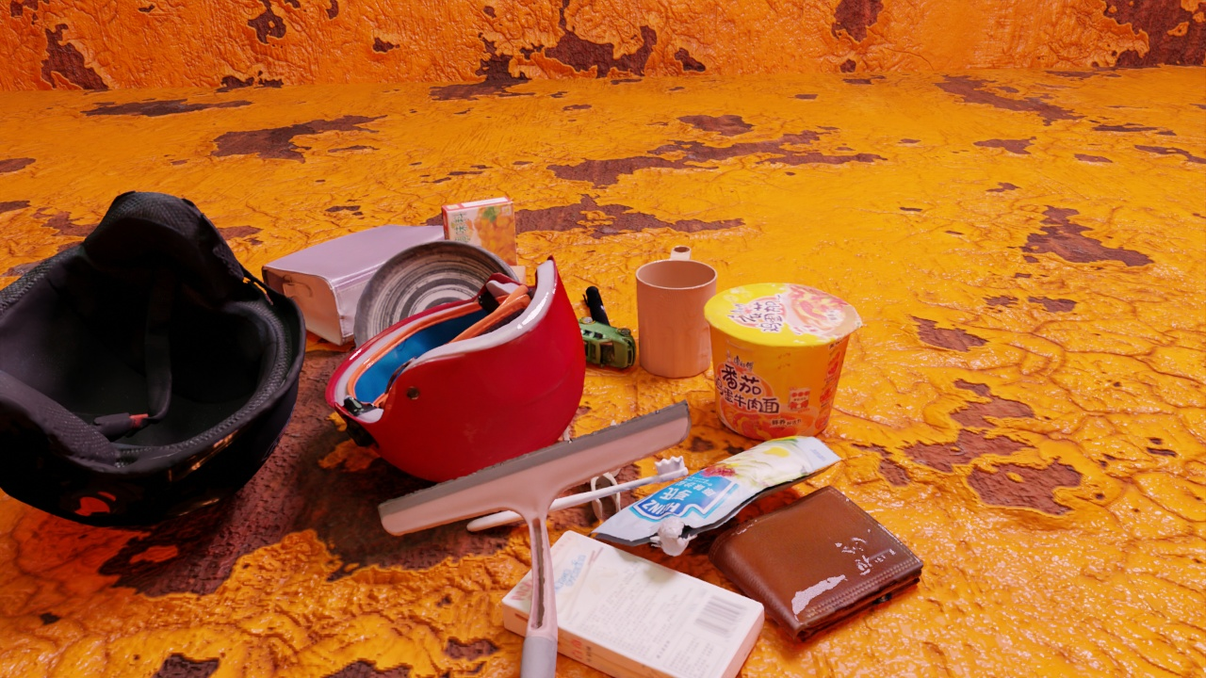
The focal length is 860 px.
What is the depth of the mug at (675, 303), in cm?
93.2
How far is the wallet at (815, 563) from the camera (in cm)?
62.2
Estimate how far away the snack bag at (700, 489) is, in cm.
67.0
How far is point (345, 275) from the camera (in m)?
1.004
